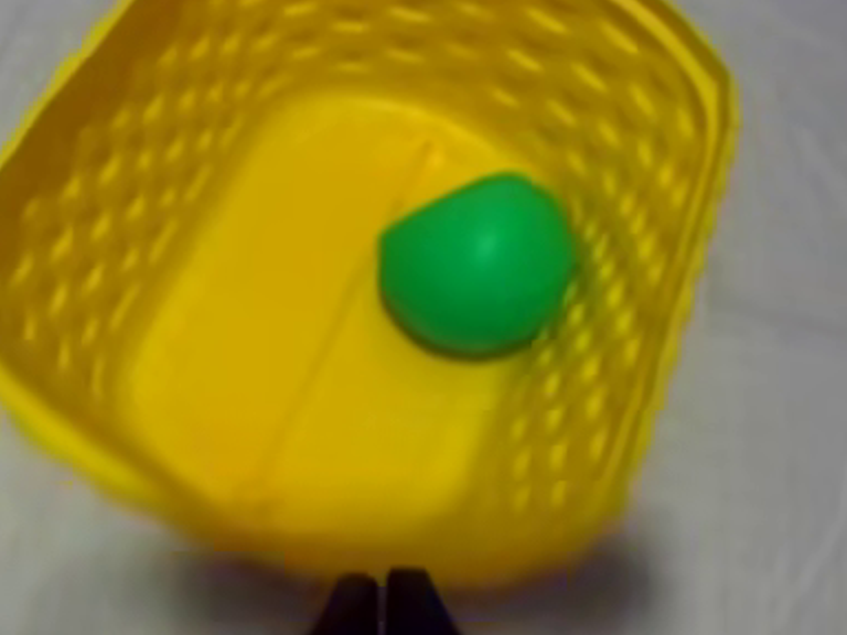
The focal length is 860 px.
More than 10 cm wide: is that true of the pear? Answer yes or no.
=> no
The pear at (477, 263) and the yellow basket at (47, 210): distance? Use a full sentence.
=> The vector from the pear to the yellow basket has a length of 13.2 cm.
